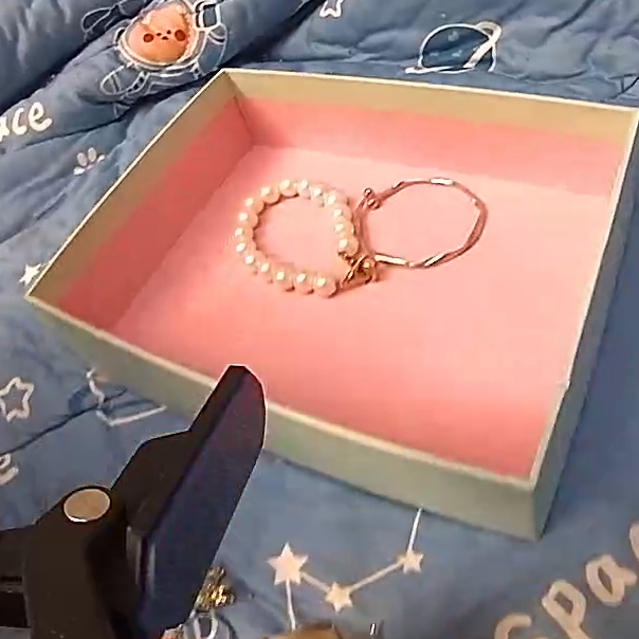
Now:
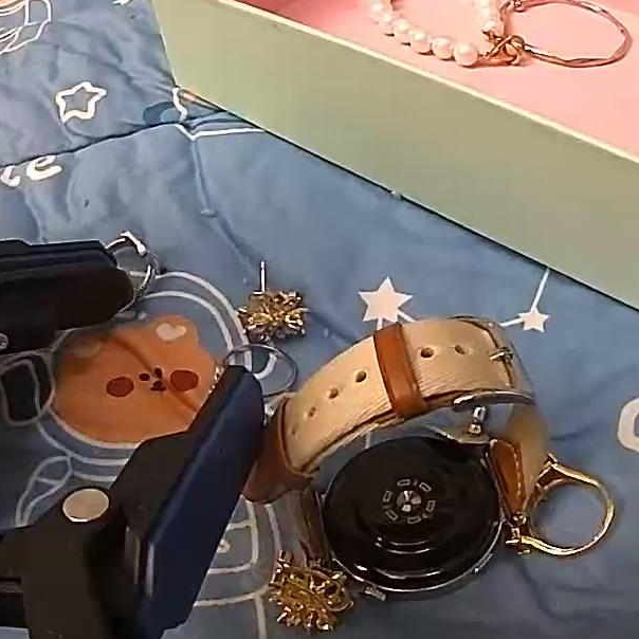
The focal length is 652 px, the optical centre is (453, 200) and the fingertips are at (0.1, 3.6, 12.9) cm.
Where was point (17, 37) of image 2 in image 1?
out of view
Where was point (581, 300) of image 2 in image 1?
[451, 534]
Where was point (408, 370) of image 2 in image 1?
out of view
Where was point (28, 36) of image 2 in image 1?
out of view
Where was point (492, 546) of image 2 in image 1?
out of view
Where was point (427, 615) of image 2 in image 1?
out of view
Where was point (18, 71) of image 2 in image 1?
out of view
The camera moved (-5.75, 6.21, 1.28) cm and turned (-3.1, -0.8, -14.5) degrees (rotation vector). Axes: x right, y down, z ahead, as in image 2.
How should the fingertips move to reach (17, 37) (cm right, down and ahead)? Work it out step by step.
In image 1: out of view, so can't triangulate
Depth by eye ≈ 23.8 cm
Right of the camera ≈ -19.5 cm
Down from the camera ≈ -7.3 cm
From the fingertips = (right, down, depth) − fingertips = (-19.5, -7.3, 23.8) − (0.1, 3.6, 12.9) = (-19.6, -10.9, 10.9) cm
Between the fingers? no
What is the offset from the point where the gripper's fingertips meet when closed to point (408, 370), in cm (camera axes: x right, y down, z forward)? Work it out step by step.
In image 1: out of view, so can't triangulate
Depth by eye ≈ 10.4 cm
Right of the camera = (x − centre x) × depth ÷ focal length = (408 − 453) × 10.4 ÷ 652 = -0.7 cm
Down from the camera = (y − centre y) × depth ÷ focal length = (370 − 200) × 10.4 ÷ 652 = 2.7 cm
From the fingertips = (right, down, depth) − fingertips = (-0.7, 2.7, 10.4) − (0.1, 3.6, 12.9) = (-0.8, -0.9, -2.5) cm
Between the fingers? maybe
